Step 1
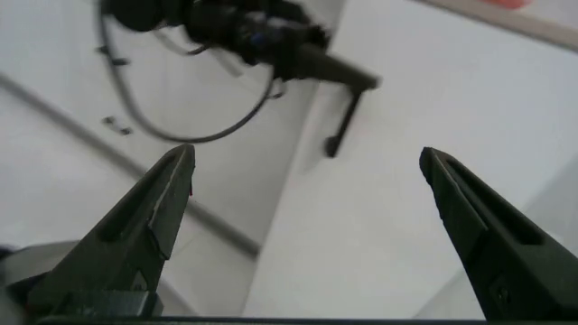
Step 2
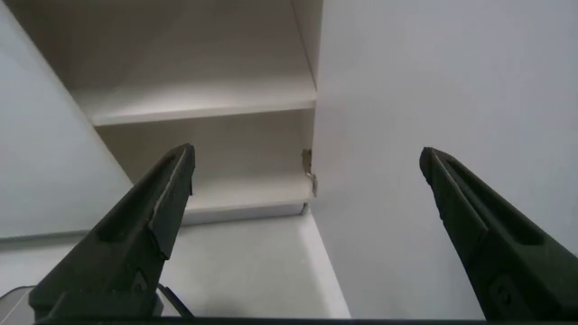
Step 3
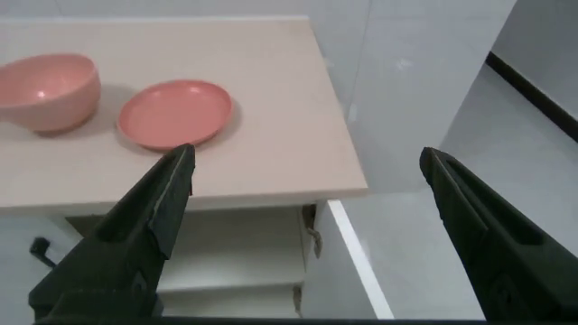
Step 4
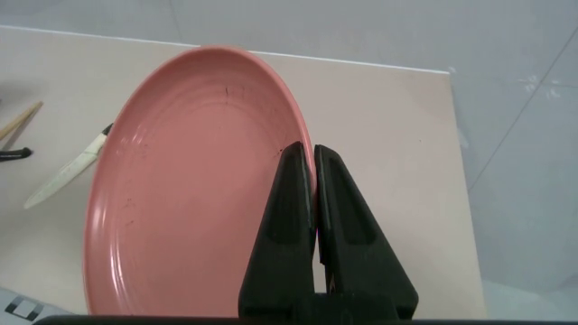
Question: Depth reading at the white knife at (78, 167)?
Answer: 17.7 inches

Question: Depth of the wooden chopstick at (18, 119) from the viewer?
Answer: 21.4 inches

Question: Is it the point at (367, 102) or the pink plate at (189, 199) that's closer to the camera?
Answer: the pink plate at (189, 199)

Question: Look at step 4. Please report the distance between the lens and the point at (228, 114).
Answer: 6.7 inches

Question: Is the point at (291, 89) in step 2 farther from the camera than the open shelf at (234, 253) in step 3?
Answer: no

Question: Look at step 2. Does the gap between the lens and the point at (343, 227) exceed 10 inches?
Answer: yes

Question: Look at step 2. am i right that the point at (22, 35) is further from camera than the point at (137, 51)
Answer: no

